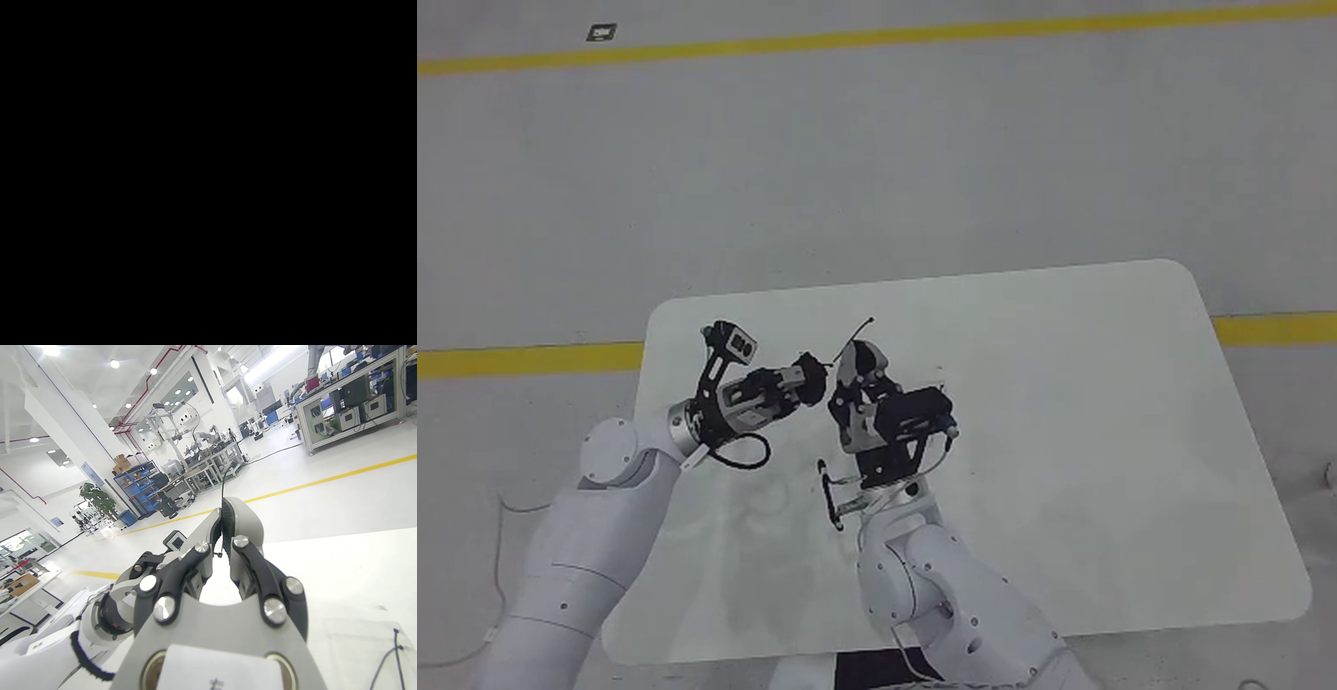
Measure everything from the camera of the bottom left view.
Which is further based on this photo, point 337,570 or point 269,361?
point 269,361

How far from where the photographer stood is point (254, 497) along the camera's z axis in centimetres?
243.1

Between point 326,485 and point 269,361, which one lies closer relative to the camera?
point 326,485

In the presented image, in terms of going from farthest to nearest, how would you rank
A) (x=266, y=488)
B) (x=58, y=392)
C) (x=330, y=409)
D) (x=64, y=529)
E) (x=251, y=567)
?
(x=64, y=529) → (x=58, y=392) → (x=330, y=409) → (x=266, y=488) → (x=251, y=567)

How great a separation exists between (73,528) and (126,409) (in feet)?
16.24

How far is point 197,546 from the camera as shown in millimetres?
88

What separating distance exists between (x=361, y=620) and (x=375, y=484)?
5.801 feet

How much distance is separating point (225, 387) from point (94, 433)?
15.083 feet

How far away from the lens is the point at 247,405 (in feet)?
18.60

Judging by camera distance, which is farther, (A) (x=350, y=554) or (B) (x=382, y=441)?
(B) (x=382, y=441)

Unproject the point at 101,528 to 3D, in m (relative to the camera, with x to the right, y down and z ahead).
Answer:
(-4.480, 0.849, 5.419)

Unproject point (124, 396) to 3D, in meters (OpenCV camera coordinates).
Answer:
(-3.402, -3.852, 5.107)

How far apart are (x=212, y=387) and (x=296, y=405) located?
420.7 centimetres

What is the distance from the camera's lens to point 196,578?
8.3cm

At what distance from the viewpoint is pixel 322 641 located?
248 millimetres

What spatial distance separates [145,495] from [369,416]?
211.88 inches

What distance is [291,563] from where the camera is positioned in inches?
15.66

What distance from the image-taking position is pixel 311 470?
226.3 cm

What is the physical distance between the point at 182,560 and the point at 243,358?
25.013ft

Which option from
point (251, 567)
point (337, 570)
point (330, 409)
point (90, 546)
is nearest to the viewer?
point (251, 567)

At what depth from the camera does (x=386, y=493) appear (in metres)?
1.27

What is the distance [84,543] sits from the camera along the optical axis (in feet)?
16.79

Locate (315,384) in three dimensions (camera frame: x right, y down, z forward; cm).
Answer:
(157.2, -201.1, 240.8)
